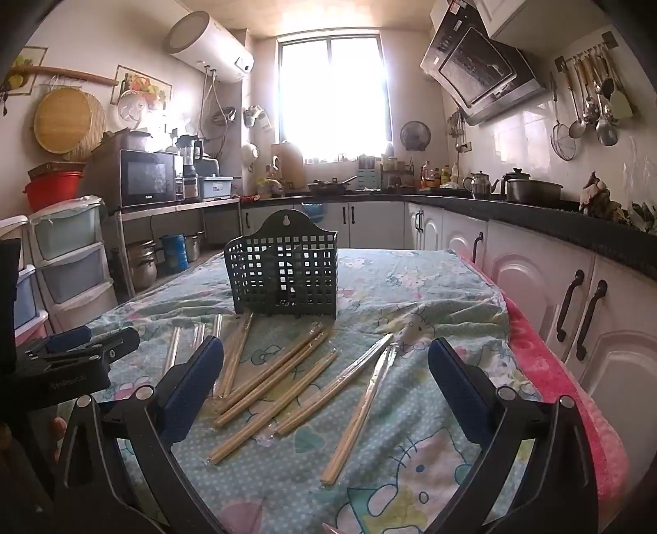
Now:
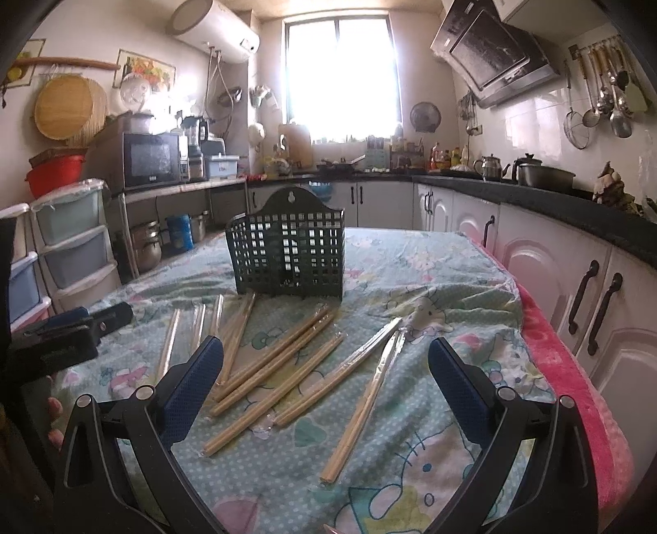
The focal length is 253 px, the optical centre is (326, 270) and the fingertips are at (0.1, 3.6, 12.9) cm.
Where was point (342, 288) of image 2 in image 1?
[336, 307]
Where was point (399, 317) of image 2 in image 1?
[390, 333]
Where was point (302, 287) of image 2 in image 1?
[297, 306]
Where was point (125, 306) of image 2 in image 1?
[131, 332]
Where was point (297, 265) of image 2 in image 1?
[293, 285]
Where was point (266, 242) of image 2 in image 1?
[263, 264]
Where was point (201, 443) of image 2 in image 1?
[207, 452]
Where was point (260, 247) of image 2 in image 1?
[257, 268]
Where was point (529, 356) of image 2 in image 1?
[516, 364]
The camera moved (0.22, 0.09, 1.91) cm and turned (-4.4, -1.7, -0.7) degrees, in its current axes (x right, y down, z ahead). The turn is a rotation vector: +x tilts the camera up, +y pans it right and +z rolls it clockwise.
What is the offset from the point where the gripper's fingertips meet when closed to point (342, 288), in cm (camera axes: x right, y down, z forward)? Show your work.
Match in image 1: (336, 307)
Lens distortion: small
Without the rotation = (336, 307) rotated by (4.4, 1.7, 0.7) degrees = (343, 288)
Parallax in x = 343 - 342 = 1 px, too small to triangulate
Depth: about 36.9 cm
Right of the camera = (x - centre x) * depth / focal length = (342 - 326) * 36.9 / 253 = 2.3 cm
Down from the camera = (y - centre y) * depth / focal length = (288 - 270) * 36.9 / 253 = 2.6 cm
Offset = (right, down, depth) - fingertips = (2.3, 2.6, 36.9) - (0.1, 3.6, 12.9) = (2.2, -1.0, 24.0) cm
Between the fingers? no
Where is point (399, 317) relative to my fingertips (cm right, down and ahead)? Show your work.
Match in image 1: (390, 333)
Lens distortion: small
Without the rotation = (390, 333) rotated by (4.4, 1.7, 0.7) degrees = (396, 314)
Parallax in x = 396 - 399 = -3 px, too small to triangulate
Depth: about 30.9 cm
Right of the camera: about 9.3 cm
Down from the camera: about 5.9 cm
Offset = (right, down, depth) - fingertips = (9.3, 5.9, 30.9) - (0.1, 3.6, 12.9) = (9.2, 2.3, 18.0) cm
Between the fingers? no
